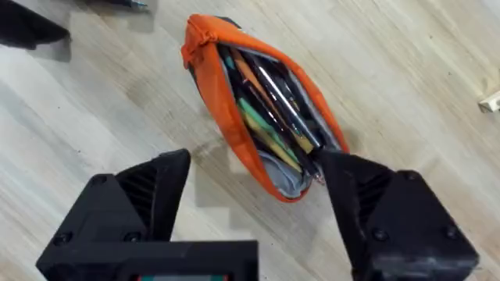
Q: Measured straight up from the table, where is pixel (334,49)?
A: 0 mm
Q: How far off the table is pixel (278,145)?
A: 28 mm
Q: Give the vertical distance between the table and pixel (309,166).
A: 43 mm
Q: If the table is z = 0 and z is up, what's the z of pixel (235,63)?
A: 38 mm
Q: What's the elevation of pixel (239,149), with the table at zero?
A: 75 mm
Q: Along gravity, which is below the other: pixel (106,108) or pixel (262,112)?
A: pixel (106,108)
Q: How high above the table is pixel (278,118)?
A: 40 mm
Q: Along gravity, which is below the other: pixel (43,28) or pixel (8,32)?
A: pixel (43,28)
